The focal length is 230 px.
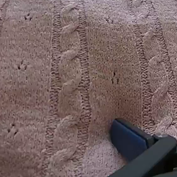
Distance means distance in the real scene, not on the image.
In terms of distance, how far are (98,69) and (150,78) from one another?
0.038 metres

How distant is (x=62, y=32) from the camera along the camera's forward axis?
17.4 cm

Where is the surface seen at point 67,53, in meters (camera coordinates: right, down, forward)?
(-0.015, -0.025, 0.165)

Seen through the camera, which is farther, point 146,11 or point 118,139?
point 146,11

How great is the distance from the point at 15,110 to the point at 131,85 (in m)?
0.079

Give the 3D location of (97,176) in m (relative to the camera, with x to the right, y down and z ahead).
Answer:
(0.007, 0.049, 0.126)

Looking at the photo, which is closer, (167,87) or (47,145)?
(47,145)

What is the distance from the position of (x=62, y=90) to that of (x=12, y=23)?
7.4 cm

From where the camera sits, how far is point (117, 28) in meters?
0.185

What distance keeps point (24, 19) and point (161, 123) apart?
5.17 inches

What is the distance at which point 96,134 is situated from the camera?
0.140m

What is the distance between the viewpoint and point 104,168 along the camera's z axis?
5.09 inches

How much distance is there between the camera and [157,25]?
0.191 metres

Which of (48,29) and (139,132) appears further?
(48,29)

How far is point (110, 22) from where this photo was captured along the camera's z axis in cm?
18.8

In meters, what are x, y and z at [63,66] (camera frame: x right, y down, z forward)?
(-0.017, -0.015, 0.160)

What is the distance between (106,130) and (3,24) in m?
0.115

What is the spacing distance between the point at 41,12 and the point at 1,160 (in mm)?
123

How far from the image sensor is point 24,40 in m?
0.168

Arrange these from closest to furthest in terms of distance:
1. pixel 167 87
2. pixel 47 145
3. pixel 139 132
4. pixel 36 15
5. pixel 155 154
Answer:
pixel 155 154 → pixel 139 132 → pixel 47 145 → pixel 167 87 → pixel 36 15

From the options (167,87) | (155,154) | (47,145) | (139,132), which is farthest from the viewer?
(167,87)

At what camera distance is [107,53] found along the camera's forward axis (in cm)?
17.1

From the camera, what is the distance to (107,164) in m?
0.131
